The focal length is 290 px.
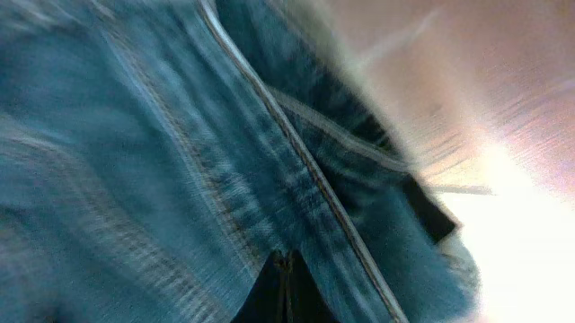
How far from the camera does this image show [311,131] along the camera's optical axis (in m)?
0.21

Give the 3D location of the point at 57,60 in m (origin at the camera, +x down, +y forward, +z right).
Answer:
(-0.076, 0.214, -0.172)

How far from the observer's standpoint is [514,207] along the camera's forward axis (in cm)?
23.5

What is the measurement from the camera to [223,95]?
0.21m

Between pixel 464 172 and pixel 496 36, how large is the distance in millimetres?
110

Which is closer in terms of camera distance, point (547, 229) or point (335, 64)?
point (335, 64)

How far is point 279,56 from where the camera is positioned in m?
0.21

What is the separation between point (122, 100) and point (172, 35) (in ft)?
0.20

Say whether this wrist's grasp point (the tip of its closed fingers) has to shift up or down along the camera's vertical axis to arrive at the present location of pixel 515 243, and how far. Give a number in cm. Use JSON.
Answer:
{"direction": "down", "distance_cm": 3.3}

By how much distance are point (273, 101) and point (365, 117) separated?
70 millimetres

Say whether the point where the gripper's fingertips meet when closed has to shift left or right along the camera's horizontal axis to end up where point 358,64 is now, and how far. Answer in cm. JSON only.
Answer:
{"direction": "right", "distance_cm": 5.3}

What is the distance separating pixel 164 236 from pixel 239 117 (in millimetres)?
101

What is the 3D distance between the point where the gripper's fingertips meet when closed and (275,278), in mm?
23

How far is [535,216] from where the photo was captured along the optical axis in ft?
0.78

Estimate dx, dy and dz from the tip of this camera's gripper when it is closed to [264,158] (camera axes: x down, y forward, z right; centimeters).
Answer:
(-3.7, 11.5, -1.6)

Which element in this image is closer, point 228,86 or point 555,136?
point 228,86

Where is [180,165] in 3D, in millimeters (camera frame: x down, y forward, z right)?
(2, 211, -79)

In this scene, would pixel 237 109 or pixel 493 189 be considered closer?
pixel 237 109

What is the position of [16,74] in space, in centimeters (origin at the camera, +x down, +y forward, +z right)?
(-6.5, 21.1, -19.9)

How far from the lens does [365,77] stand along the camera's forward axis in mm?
219

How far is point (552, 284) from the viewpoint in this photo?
242 millimetres

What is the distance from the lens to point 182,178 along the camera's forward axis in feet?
0.69

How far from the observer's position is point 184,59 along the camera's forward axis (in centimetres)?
21.5

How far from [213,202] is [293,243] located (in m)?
0.07

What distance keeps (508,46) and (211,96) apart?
23.4cm
